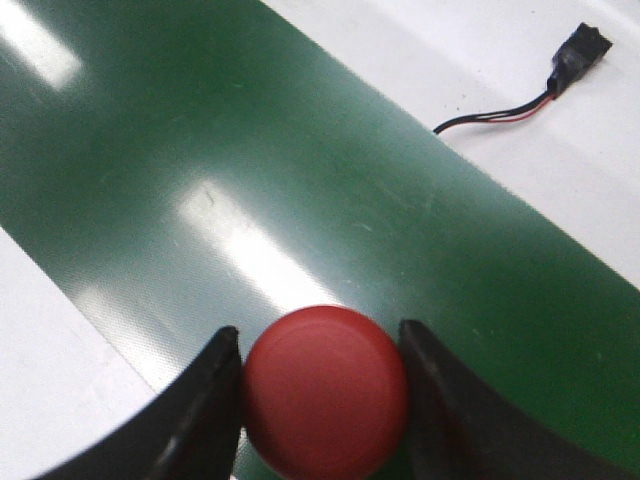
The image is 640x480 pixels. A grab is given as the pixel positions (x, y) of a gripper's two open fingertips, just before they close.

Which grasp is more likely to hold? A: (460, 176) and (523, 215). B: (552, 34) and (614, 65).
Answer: B

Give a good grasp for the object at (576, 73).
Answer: [[549, 33], [606, 79]]

